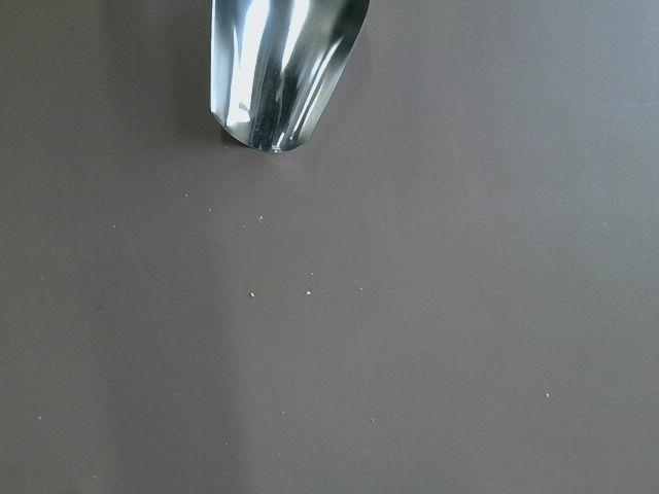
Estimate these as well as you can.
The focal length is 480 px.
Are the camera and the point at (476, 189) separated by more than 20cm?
yes
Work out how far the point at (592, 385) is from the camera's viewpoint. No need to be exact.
35cm
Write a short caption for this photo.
Shiny metal scoop over a speckled grey surface
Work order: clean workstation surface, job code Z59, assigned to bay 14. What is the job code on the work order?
The job code is Z59.
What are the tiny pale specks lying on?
A plain grey surface
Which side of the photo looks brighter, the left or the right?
The right side
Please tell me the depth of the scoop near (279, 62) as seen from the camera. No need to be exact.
31cm
